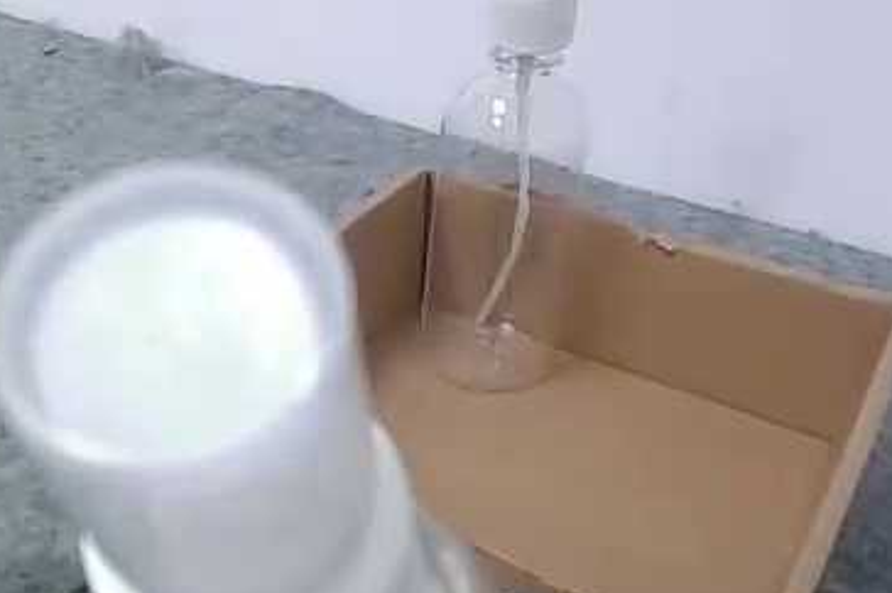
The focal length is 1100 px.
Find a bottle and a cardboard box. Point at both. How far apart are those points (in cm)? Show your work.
Bottle: pixel (520, 109), depth: about 31.0 cm
Cardboard box: pixel (657, 493), depth: about 31.8 cm
Difference across the image: about 11.6 cm
Depth difference = 31.8 - 31.0 = 0.8 cm
Straight-line distance = sqrt(difference across the image^2 + depth difference^2) = sqrt(11.6^2 + 0.8^2) = 11.6 cm
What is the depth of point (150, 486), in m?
0.068
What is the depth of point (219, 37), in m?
0.572
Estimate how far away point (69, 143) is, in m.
0.504
